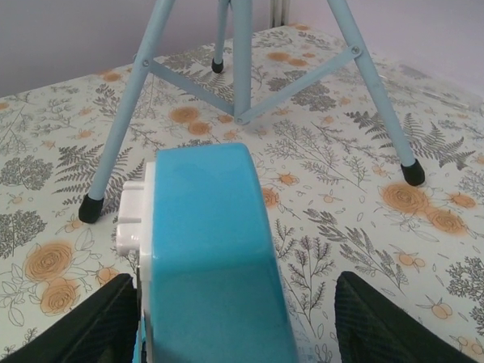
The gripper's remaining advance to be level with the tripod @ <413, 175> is 24.9 centimeters.
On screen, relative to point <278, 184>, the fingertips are lower.
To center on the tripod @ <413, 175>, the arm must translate right.
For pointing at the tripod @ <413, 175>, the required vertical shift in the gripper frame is down.
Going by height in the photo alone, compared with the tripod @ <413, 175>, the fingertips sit lower.
